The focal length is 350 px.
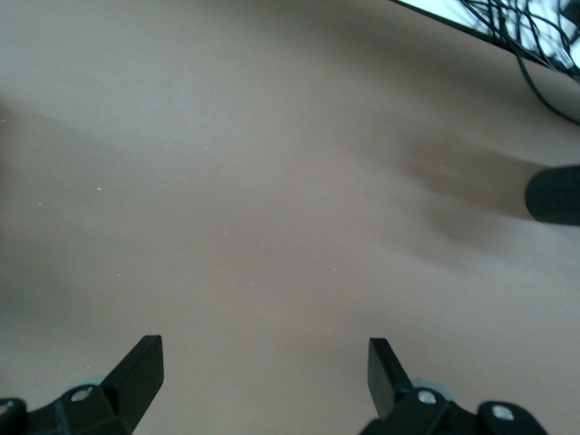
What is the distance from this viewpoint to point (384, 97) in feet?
1.883

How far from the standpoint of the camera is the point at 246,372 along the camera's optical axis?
0.605 m

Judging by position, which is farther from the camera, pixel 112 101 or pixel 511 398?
pixel 511 398

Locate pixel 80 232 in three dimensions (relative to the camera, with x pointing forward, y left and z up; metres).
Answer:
(0.584, 0.356, -0.023)

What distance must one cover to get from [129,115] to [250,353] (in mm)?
448

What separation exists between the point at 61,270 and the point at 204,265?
243 millimetres

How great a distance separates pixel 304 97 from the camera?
0.572 metres

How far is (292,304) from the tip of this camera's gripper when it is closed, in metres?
0.442

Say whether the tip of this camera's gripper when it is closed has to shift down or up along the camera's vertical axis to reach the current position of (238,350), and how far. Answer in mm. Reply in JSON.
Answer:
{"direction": "down", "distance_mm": 166}

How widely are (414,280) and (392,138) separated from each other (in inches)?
9.56

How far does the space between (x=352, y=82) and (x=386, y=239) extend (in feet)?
0.870

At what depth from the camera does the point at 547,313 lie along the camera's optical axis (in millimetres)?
604

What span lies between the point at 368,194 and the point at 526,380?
17.11 inches

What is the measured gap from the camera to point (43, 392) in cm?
60.4

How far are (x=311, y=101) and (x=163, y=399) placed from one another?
56.8 cm

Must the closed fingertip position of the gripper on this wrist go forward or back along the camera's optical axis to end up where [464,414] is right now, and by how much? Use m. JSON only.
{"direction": "back", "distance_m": 0.059}

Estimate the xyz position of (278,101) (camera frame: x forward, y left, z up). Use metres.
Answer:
(0.572, 0.022, 0.191)

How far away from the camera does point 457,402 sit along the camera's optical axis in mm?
614

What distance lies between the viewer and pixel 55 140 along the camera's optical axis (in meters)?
0.572

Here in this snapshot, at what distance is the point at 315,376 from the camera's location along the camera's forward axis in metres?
0.607

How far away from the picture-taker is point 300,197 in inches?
22.98

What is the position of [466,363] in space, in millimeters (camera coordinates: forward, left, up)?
(609, -305, -254)

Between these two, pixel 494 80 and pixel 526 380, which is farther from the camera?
pixel 526 380

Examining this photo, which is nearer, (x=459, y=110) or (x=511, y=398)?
(x=459, y=110)

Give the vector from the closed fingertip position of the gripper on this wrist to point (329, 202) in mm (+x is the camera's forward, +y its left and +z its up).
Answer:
(421, -73, 87)
